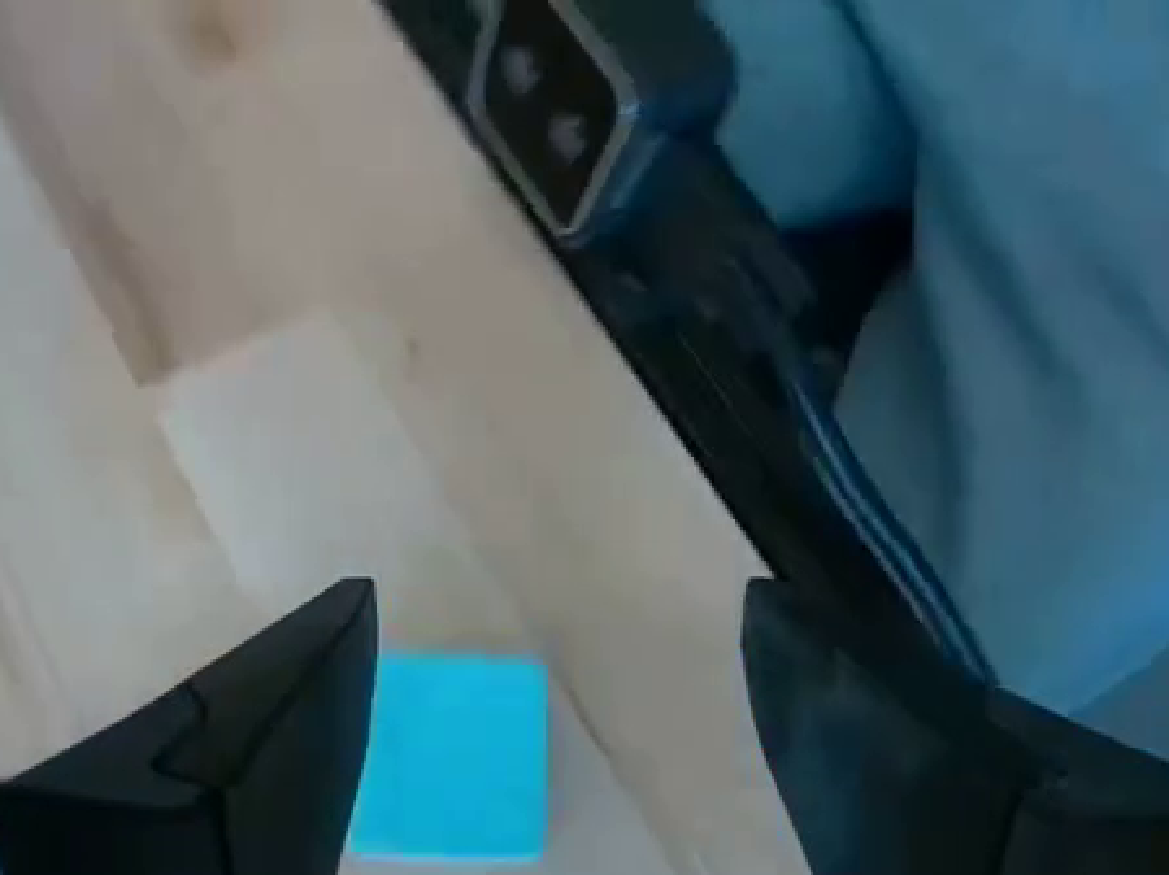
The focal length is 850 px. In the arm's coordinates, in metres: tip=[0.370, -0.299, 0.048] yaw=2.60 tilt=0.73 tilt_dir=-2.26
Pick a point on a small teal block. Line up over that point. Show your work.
Small teal block: at (445, 754)
Where the gripper would land: (533, 654)
Gap right in the picture ≈ -0.014 m
Gap up in the picture ≈ -0.015 m
Picture right, in the arm's axes = (cos(yaw), sin(yaw)) = (cos(2.60), sin(2.60)) = (-0.857, 0.516)
Picture up, in the arm's axes = (-sin(yaw), cos(yaw)) = (-0.516, -0.857)
Move = gap right * picture right + gap up * picture up = -0.014 * (-0.857, 0.516) + (-0.015) * (-0.516, -0.857) = (0.020, 0.006) m
Goal = tip + move = (0.370, -0.299) + (0.020, 0.006) = (0.390, -0.293) m
Distance to move = sqrt(0.020^2 + 0.006^2) = 0.021 m
Lined up already (within 0.02 m)? 0.021 >= 0.02, so no
